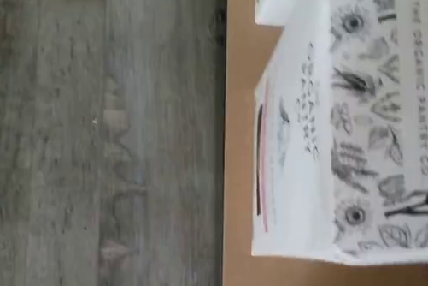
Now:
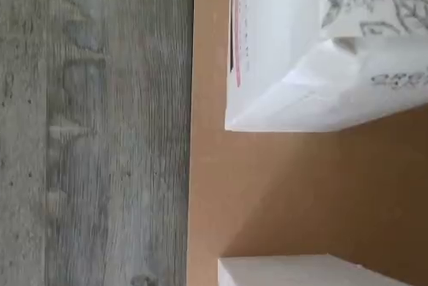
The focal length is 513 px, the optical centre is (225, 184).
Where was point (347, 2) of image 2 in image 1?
[349, 228]
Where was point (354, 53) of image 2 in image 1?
[354, 256]
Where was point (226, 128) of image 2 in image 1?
[253, 254]
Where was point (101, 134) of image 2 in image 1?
[143, 253]
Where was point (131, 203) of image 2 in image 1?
out of view
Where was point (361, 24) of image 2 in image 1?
[359, 243]
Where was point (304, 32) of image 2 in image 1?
[321, 235]
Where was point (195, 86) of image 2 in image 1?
[226, 219]
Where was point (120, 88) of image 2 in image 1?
[159, 214]
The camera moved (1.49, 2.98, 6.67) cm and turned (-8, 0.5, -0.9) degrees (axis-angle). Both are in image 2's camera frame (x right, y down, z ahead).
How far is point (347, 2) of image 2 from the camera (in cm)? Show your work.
Same point in image 1: (349, 228)
Lens distortion: small
With the camera's turn undone = (349, 228) rotated by (8, -0.5, 0.9) degrees = (344, 158)
Parallax in y = 158 - 2 = 156 px
Pixels from centre = 158 - 184 = -26 px
Depth = (focal length * move down - pixels from centre * move ahead) / parallax = (513 * 2.98 - (-26) * 6.67) / 156 = (1528.74 - (-173.42)) / 156 = 1702.16 / 156 = 10.9 cm
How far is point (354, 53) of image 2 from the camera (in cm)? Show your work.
Same point in image 1: (354, 256)
Lens distortion: small
With the camera's turn undone = (354, 256) rotated by (8, -0.5, 0.9) degrees = (347, 186)
Parallax in y = 186 - 53 = 133 px
Pixels from centre = 186 - 184 = 2 px
Depth = (focal length * move down - pixels from centre * move ahead) / parallax = (513 * 2.98 - 2 * 6.67) / 133 = (1528.74 - 13.34) / 133 = 1515.4 / 133 = 11.4 cm
